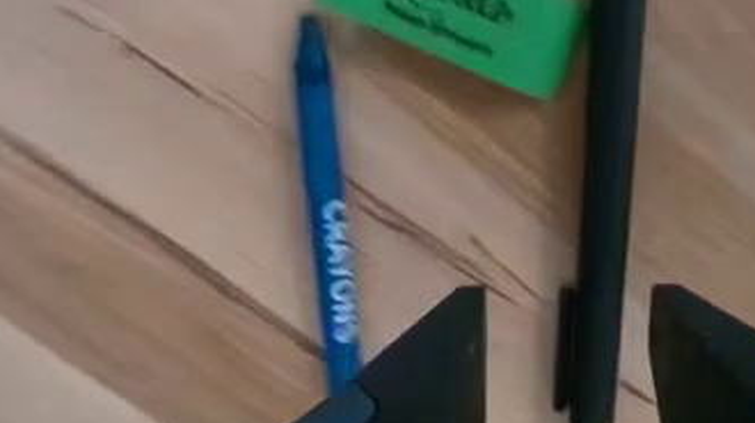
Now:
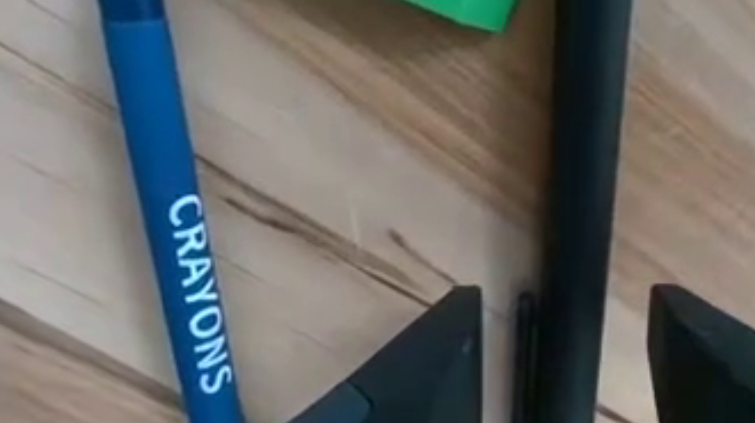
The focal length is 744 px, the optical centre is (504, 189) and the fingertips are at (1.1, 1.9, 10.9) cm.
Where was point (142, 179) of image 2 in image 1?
[309, 189]
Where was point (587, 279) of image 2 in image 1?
[610, 278]
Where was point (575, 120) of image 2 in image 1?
[603, 162]
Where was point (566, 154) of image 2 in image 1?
[596, 186]
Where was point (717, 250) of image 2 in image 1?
[717, 266]
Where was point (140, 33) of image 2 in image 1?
[321, 97]
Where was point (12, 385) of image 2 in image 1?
[211, 328]
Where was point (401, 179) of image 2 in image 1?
[480, 198]
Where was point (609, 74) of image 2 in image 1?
[622, 124]
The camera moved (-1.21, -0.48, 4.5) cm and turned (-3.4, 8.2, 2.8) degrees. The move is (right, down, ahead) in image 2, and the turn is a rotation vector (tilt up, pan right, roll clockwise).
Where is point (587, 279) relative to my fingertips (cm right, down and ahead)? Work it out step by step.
Match in image 1: (610, 278)
Lens distortion: small
Without the rotation = (610, 278) rotated by (3.4, -8.2, -2.8) degrees = (506, 230)
Parallax in x = 506 - 587 = -81 px
Pixels from centre = 506 - 504 = 2 px
Depth = (focal length * move right - pixels from centre * move ahead) / parallax = (744 * (-1.21) - 2 * 4.5) / (-81) = (-900.24 - 9) / (-81) = -909.24 / (-81) = 11.2 cm
Right of the camera = (x - centre x) * depth / focal length = (587 - 504) * 11.2 / 744 = 1.2 cm
Down from the camera = (y - centre y) * depth / focal length = (279 - 189) * 11.2 / 744 = 1.4 cm
From the fingertips = (right, down, depth) - fingertips = (1.2, 1.4, 11.2) - (1.1, 1.9, 10.9) = (0.1, -0.5, 0.3) cm
Between the fingers? yes
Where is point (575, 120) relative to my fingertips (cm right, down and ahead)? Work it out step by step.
Match in image 1: (603, 162)
Lens distortion: small
Without the rotation = (603, 162) rotated by (3.4, -8.2, -2.8) degrees = (494, 116)
Parallax in x = 494 - 575 = -81 px
Pixels from centre = 494 - 504 = -10 px
Depth = (focal length * move right - pixels from centre * move ahead) / parallax = (744 * (-1.21) - (-10) * 4.5) / (-81) = (-900.24 - (-45)) / (-81) = -855.24 / (-81) = 10.6 cm
Right of the camera = (x - centre x) * depth / focal length = (575 - 504) * 10.6 / 744 = 1.0 cm
Down from the camera = (y - centre y) * depth / focal length = (120 - 189) * 10.6 / 744 = -1.0 cm
From the fingertips = (right, down, depth) - fingertips = (1.0, -1.0, 10.6) - (1.1, 1.9, 10.9) = (-0.1, -2.9, -0.3) cm
Between the fingers? no
